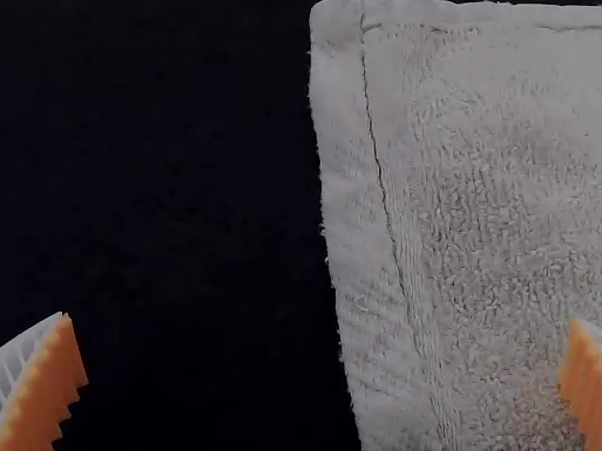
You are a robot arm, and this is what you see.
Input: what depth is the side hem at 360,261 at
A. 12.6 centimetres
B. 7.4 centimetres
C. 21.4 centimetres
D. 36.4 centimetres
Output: A. 12.6 centimetres
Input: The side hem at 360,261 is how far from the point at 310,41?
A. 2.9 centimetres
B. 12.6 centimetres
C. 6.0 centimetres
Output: C. 6.0 centimetres
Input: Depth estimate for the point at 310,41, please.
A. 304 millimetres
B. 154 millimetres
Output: B. 154 millimetres
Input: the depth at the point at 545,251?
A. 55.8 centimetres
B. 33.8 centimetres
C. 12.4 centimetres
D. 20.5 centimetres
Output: C. 12.4 centimetres
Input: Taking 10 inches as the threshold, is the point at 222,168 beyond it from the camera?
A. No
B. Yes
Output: A. No
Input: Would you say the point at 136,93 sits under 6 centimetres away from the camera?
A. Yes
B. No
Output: B. No
